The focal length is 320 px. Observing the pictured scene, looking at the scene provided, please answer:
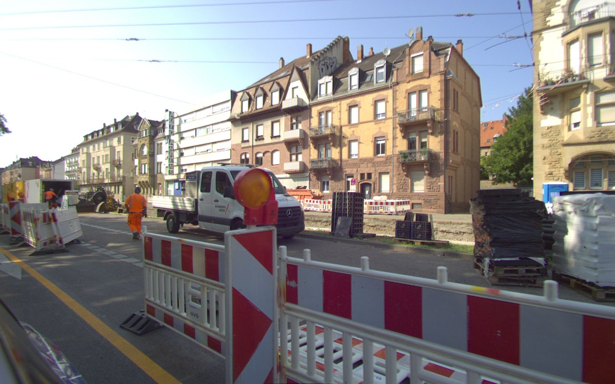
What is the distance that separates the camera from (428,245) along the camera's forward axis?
301 inches

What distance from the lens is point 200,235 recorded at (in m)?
11.3

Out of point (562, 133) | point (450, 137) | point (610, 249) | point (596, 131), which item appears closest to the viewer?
point (610, 249)

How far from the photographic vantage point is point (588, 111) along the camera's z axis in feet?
64.5

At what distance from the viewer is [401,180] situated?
28.5m

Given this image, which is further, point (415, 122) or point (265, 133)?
point (265, 133)

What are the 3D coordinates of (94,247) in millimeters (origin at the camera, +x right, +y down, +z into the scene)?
(-5865, 1544, 9027)

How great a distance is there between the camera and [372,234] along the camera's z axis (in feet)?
34.2

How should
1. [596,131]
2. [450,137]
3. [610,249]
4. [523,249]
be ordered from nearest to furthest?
[610,249] → [523,249] → [596,131] → [450,137]

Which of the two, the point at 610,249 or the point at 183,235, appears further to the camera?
the point at 183,235

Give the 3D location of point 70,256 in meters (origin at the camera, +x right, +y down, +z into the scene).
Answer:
(-5.58, 1.54, 7.69)

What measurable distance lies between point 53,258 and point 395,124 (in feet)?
88.2

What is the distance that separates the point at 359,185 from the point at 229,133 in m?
22.5

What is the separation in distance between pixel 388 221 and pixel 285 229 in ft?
33.0

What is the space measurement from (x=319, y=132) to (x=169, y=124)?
105ft

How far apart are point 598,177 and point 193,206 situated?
24.7 meters

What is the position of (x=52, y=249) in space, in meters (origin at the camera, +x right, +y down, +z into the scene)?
(-6.35, 1.45, 8.10)

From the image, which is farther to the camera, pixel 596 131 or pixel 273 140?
pixel 273 140

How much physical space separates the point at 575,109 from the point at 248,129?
33556 millimetres

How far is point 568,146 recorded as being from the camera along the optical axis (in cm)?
2024

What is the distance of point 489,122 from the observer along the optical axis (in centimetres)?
7664

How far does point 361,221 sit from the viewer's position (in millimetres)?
9797

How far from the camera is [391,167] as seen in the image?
29.4 metres
